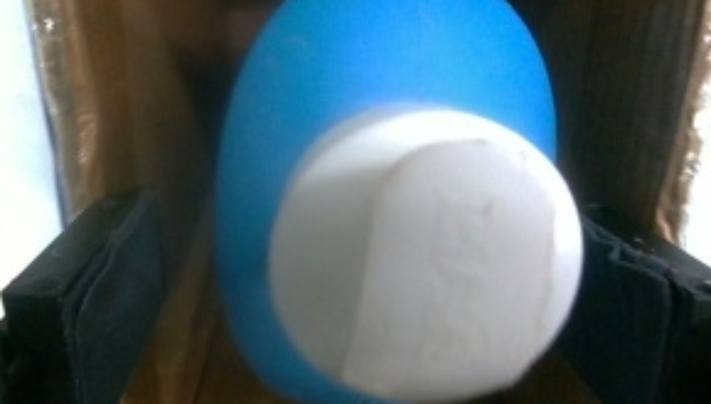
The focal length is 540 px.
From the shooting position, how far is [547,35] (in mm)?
122

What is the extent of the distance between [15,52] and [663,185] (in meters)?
0.26

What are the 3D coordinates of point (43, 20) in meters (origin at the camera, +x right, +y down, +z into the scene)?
(-0.046, -0.026, 0.072)

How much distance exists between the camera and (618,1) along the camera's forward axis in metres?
0.10

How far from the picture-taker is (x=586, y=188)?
9.8cm

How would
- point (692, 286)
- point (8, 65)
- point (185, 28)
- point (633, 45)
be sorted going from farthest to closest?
1. point (8, 65)
2. point (185, 28)
3. point (633, 45)
4. point (692, 286)

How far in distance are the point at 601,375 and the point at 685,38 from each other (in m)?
0.05

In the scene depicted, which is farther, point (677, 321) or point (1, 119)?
point (1, 119)

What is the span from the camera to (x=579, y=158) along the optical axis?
10.4 centimetres

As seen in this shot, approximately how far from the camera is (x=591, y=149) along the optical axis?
98mm

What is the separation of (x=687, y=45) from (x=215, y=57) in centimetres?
15.1

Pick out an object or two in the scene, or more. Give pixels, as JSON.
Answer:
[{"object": "white cap", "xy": [421, 267]}]

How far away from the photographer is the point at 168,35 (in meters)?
0.13

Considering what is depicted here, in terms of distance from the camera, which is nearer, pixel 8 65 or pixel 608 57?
pixel 608 57

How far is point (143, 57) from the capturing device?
4.30 inches

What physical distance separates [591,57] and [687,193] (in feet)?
0.10

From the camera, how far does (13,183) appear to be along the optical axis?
25.4 centimetres

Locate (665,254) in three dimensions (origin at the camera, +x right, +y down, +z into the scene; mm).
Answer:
(40, 7, 76)
